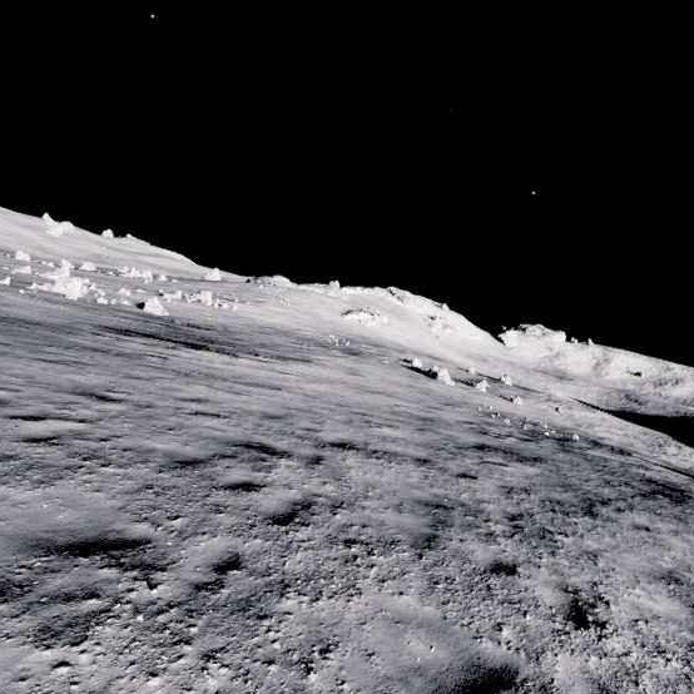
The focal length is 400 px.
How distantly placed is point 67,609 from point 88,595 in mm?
200

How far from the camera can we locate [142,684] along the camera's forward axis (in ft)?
9.71

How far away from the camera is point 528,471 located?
1163cm

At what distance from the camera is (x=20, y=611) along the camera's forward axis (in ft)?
11.0

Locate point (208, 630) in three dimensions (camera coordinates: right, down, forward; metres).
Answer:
(-1.23, 2.54, 3.56)

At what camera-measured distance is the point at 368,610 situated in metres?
4.25

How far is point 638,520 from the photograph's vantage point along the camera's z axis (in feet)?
31.6

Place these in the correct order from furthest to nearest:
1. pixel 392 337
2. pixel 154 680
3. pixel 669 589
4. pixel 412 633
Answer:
pixel 392 337
pixel 669 589
pixel 412 633
pixel 154 680

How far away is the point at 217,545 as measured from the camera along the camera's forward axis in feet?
15.7

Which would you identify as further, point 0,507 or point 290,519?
point 290,519

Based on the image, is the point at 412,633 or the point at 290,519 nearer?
the point at 412,633

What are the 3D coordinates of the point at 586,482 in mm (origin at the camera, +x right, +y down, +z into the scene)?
(7403, 4216, 12005)

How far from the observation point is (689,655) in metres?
4.91

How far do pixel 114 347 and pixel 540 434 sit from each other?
64.4ft

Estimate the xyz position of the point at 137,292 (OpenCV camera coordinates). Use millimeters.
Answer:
(-21651, -5517, 42418)

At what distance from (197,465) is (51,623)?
11.6ft

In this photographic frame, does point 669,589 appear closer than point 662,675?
No

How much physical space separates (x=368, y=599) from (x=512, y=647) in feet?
5.29

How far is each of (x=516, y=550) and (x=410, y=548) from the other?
2072 millimetres

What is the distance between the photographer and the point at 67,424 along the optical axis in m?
7.28

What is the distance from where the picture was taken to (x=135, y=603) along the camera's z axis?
3682mm

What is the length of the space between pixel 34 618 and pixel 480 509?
7049 millimetres

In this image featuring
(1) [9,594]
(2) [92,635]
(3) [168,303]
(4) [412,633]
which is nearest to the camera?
(2) [92,635]
